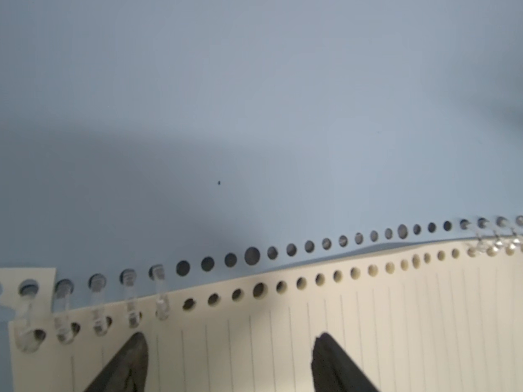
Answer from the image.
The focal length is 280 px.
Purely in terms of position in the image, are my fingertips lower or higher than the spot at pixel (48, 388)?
The fingertips are higher in the image.
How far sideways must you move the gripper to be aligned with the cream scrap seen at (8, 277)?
7 cm to the left, more or less.
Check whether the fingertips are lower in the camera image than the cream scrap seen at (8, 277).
Yes.
